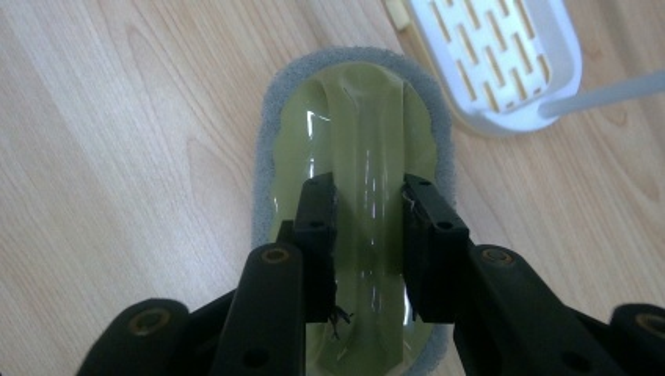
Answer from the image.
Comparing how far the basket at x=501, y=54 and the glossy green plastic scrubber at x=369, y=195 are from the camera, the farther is the basket.
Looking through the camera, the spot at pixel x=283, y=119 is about 11.4 centimeters away.
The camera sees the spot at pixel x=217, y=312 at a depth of 6.6 centimeters.
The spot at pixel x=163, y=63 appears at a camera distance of 16.3 centimeters.
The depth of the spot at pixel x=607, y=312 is 20.3 centimeters.
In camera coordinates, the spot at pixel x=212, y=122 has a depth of 16.7 centimeters.
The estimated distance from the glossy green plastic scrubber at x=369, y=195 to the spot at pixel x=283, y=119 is 4.1 centimeters.
